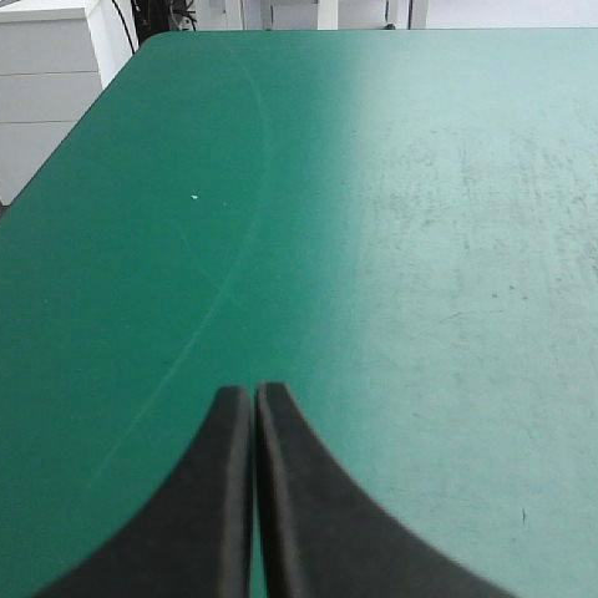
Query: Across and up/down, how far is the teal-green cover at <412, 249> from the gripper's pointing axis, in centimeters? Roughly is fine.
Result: 11 to the right / 6 down
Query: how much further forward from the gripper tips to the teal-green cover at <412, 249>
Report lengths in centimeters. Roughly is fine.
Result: 29
